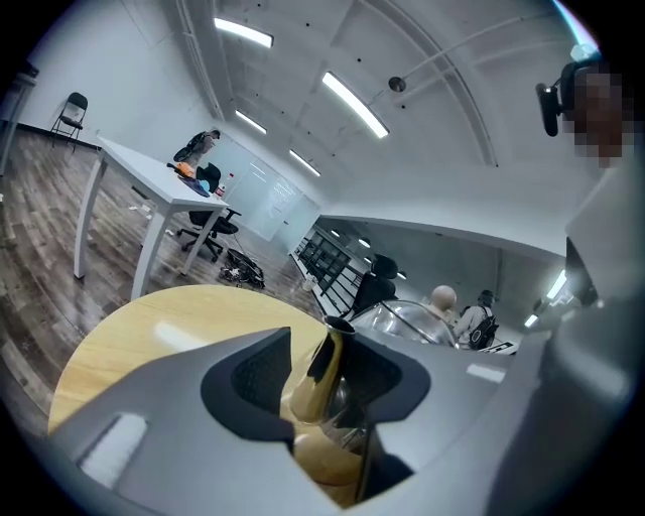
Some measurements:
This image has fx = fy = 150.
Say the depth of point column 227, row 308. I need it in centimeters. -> Maybe 26.9cm.
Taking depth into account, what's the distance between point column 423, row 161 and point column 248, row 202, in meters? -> About 5.373m.
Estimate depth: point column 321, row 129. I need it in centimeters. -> Estimated at 358.8cm.
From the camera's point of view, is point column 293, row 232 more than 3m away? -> Yep
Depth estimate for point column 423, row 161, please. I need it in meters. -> That's 2.453m.
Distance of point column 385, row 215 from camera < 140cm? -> Nope
